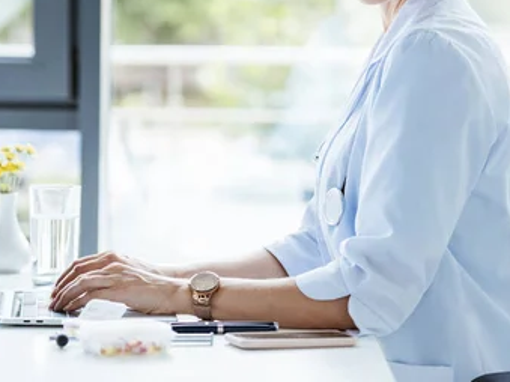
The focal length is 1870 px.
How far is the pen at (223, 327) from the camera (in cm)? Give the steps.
Edge pixels: (171, 327), (278, 327)
Physical size across the view ≈ 13.7 cm
Size in the image = 278 − 171 = 107 px
Depth = focal length × physical size / size in the image = 1870 × 13.7 / 107 = 239.4 cm
